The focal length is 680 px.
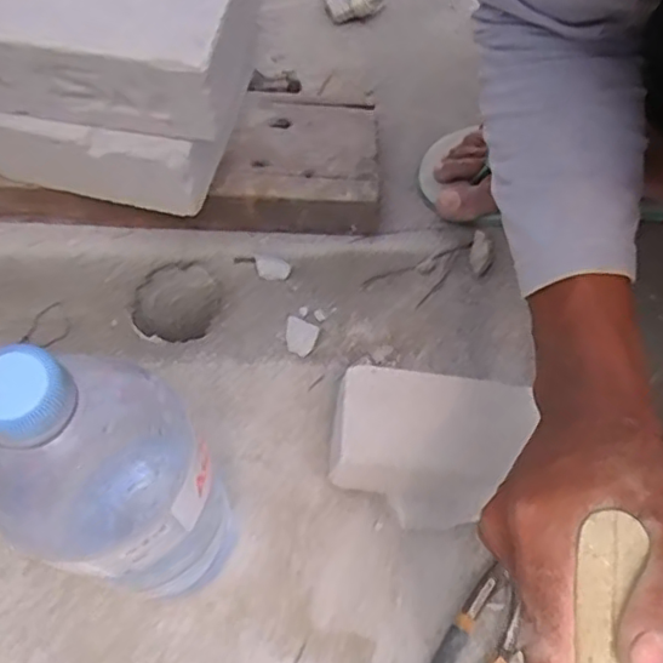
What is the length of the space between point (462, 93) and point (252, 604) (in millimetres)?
518

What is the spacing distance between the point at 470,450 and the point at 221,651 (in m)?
0.228

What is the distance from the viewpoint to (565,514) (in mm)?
273

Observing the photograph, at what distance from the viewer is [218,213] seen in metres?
0.601

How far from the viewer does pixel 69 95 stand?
18.81 inches

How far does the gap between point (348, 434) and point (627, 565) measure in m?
0.217

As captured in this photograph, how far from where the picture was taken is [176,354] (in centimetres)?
57.9

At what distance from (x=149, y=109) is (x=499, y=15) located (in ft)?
0.809

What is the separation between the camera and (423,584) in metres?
0.513

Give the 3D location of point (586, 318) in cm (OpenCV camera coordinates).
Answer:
(12.2, -0.7, 33.1)

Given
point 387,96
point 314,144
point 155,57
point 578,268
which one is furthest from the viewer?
point 387,96

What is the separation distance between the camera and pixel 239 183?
23.00 inches

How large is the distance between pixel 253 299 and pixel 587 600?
0.397 metres

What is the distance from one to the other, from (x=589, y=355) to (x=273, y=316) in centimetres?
32.4

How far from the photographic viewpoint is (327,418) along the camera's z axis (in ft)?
1.845

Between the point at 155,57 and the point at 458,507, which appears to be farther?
the point at 458,507

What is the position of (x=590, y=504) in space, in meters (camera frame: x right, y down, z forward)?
(0.103, 0.069, 0.274)

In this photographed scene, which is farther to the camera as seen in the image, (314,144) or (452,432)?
(314,144)

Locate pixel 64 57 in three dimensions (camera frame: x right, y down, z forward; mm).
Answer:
(-176, -181, 444)

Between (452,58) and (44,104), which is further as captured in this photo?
(452,58)

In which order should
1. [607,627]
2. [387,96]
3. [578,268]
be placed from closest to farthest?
[607,627], [578,268], [387,96]

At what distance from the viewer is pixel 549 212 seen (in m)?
0.354

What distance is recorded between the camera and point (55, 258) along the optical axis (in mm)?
611
